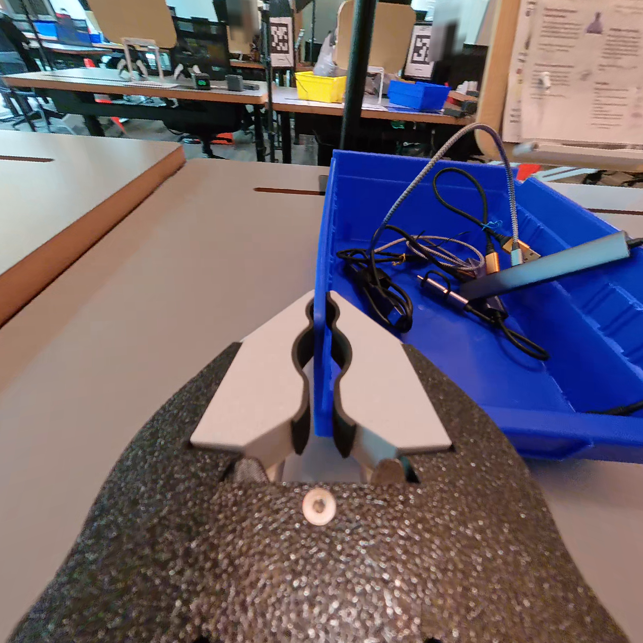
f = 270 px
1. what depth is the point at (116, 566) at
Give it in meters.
0.043 meters
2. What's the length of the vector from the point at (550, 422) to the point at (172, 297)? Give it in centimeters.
30.0 centimeters
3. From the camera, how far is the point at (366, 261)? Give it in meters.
0.285 meters
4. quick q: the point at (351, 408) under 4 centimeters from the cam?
no
